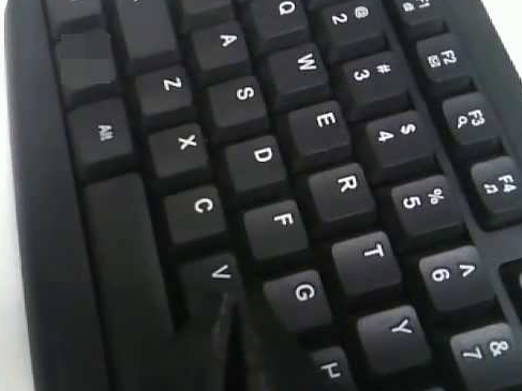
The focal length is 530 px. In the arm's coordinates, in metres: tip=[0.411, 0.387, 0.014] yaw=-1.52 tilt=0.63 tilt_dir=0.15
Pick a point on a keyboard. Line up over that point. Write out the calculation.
Keyboard: pixel (322, 145)
Spot straight below the gripper: (234, 357)
Offset right in the image ≈ 0.022 m
Offset up in the image ≈ 0.054 m
Image right, in the arm's axes = (cos(yaw), sin(yaw)) = (cos(-1.52), sin(-1.52)) = (0.051, -0.999)
Image up, in the arm's axes = (-sin(yaw), cos(yaw)) = (0.999, 0.051)
Move = offset right * image right + offset up * image up = 0.022 * (0.051, -0.999) + 0.054 * (0.999, 0.051) = (0.055, -0.019) m
Target = tip + move = (0.411, 0.387) + (0.055, -0.019) = (0.466, 0.368) m
Distance to move = sqrt(0.055^2 + (-0.019)^2) = 0.058 m
Already lined up (within 0.02 m)? 0.058 >= 0.02, so no
